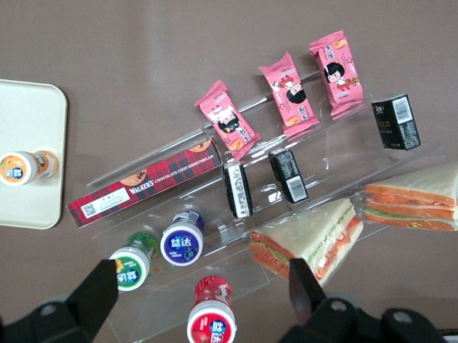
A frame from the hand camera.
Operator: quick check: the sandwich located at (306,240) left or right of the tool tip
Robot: Right.
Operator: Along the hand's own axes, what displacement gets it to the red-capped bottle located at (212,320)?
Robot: Left: 0.005 m, down: 0.151 m and forward: 0.161 m.
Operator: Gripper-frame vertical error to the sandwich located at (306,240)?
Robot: Down: 0.055 m.
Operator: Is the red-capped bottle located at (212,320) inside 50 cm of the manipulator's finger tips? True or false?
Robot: True.
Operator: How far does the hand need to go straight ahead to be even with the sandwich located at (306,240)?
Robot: 0.160 m.
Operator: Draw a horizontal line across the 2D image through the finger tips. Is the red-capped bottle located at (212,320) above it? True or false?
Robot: False.
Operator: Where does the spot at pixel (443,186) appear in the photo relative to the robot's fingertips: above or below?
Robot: Above.
